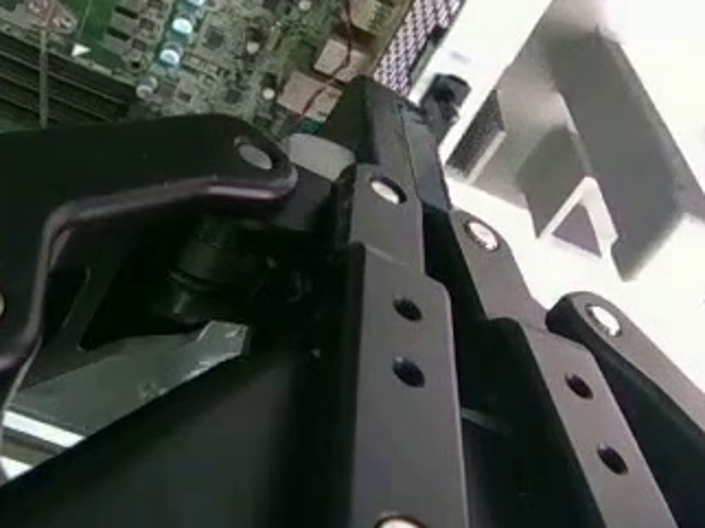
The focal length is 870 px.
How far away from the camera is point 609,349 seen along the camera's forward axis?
0.112m

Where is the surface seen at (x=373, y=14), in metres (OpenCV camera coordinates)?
(0.008, -0.096, 0.328)

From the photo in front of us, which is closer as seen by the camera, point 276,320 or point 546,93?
point 276,320

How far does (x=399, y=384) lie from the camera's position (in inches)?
3.20

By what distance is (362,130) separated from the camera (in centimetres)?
14.3

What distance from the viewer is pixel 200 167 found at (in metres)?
0.102

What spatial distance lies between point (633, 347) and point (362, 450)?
0.057m

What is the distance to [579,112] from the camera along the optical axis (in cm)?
35.2

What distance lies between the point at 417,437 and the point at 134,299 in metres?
0.045

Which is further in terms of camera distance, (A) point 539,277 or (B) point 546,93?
(A) point 539,277

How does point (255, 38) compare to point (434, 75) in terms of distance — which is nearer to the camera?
point (434, 75)

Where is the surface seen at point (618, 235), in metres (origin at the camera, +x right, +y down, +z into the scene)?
(0.084, -0.009, 0.277)

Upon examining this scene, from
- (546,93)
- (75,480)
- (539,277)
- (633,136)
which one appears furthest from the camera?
(539,277)

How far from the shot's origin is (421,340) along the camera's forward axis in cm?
9.0

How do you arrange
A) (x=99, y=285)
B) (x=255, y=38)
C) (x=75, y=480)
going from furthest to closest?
(x=255, y=38), (x=99, y=285), (x=75, y=480)

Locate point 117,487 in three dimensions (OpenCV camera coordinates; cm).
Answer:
(-1.8, 1.7, 6.7)

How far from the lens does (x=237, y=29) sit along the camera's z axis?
1.145 ft

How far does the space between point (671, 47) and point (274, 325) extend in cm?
30.8

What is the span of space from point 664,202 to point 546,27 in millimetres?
128

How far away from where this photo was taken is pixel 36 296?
2.91 inches

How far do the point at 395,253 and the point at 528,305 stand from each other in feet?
0.070

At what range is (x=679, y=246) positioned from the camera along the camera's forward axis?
0.255m

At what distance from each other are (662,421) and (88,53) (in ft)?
1.017
